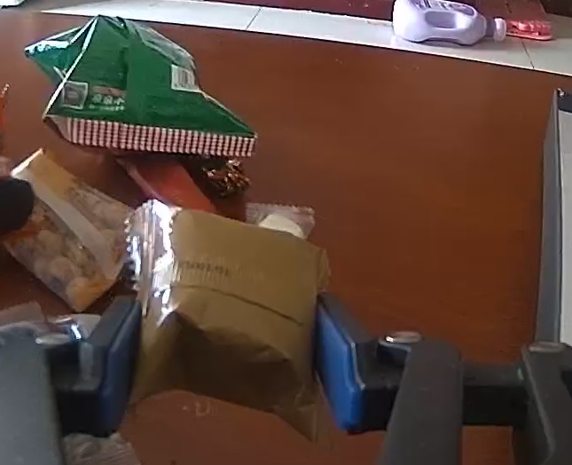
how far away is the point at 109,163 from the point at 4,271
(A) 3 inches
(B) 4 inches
B
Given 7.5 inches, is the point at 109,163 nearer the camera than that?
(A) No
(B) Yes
A
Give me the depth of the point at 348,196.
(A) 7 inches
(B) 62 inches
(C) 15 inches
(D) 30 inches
C
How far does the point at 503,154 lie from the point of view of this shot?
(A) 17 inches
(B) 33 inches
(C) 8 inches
A
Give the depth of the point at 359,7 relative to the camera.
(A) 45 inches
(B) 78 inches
B
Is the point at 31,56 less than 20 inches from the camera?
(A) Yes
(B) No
A
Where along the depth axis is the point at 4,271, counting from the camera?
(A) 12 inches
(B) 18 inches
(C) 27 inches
A
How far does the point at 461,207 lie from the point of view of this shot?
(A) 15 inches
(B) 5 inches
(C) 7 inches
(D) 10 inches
A
